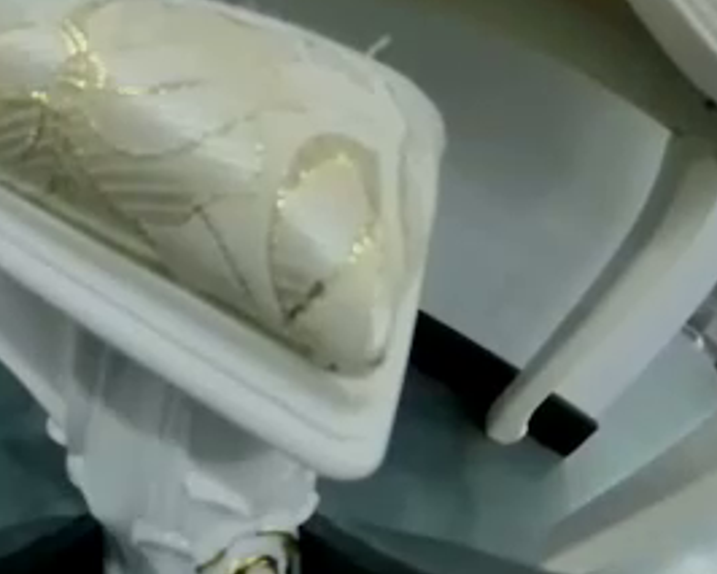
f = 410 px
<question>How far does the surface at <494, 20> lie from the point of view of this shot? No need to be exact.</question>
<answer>52 cm</answer>
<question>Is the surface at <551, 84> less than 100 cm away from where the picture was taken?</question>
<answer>Yes</answer>
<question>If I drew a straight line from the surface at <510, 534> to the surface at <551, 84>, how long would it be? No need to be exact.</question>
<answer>63 cm</answer>
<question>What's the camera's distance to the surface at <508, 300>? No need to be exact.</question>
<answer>71 cm</answer>
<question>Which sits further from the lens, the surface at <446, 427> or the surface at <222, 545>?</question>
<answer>The surface at <446, 427></answer>
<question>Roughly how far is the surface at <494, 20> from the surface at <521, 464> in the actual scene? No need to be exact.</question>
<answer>68 cm</answer>
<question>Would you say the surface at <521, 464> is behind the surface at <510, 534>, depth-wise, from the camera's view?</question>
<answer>Yes</answer>
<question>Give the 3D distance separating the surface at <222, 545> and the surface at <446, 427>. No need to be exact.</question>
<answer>67 cm</answer>
